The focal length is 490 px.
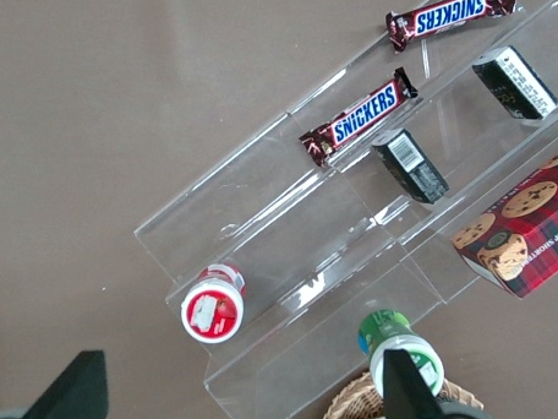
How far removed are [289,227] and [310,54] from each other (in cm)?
20.8

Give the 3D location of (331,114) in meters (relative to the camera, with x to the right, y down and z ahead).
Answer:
(0.062, -0.113, 0.571)

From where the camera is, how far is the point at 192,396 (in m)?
0.618

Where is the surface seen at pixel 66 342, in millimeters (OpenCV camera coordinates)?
(-262, 164, 612)

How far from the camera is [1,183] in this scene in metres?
0.580

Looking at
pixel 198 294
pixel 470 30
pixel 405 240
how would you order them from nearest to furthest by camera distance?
pixel 198 294, pixel 405 240, pixel 470 30

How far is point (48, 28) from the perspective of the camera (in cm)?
55.9

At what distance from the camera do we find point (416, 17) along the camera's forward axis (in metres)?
0.525

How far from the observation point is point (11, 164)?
578 mm

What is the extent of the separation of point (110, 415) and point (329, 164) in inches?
16.92

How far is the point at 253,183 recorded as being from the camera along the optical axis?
22.95 inches

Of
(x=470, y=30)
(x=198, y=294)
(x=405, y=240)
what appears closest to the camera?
(x=198, y=294)

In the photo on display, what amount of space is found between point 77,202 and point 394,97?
1.269 ft

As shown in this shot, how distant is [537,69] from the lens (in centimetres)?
54.6

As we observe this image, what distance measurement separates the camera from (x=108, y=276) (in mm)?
596

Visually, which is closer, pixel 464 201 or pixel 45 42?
pixel 464 201

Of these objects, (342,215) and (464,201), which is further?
(342,215)

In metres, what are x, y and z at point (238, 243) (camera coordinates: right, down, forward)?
(-0.049, 0.040, 0.589)

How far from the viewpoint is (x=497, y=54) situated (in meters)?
0.429

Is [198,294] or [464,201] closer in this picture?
[198,294]

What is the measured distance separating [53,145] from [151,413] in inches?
13.76

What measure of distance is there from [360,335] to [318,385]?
0.086m

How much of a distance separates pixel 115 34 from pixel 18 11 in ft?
0.368
